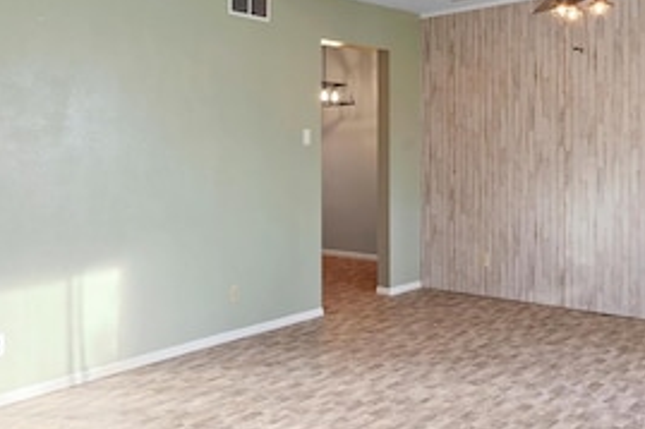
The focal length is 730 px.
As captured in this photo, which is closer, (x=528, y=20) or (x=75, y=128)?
(x=75, y=128)

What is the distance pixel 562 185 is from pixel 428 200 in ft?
4.27

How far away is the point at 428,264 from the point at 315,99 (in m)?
2.30

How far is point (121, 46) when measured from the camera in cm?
439

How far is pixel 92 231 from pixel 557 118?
4.12 m

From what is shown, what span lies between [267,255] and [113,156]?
162cm

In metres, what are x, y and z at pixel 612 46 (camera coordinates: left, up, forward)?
(-2.30, 1.38, 6.14)

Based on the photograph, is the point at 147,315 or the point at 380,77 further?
the point at 380,77

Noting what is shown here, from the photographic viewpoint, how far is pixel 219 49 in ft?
16.6

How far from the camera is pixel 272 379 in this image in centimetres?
447

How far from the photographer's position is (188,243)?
4957 millimetres

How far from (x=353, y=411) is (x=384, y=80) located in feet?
12.2

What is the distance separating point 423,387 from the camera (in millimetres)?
4431

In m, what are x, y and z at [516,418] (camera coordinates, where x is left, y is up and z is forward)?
(-0.96, -1.02, 4.02)

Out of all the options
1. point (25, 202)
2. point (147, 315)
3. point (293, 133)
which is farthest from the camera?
point (293, 133)

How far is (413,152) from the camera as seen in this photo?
23.8ft

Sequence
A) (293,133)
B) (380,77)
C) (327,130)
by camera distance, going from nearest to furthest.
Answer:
(293,133) → (380,77) → (327,130)

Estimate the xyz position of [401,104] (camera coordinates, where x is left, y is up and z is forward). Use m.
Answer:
(-0.73, 1.08, 7.05)

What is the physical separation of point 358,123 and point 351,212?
1.09 m

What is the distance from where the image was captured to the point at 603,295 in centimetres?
641

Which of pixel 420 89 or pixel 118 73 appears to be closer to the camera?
pixel 118 73

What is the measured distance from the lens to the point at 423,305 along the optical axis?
6.60 m

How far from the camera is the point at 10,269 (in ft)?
12.9
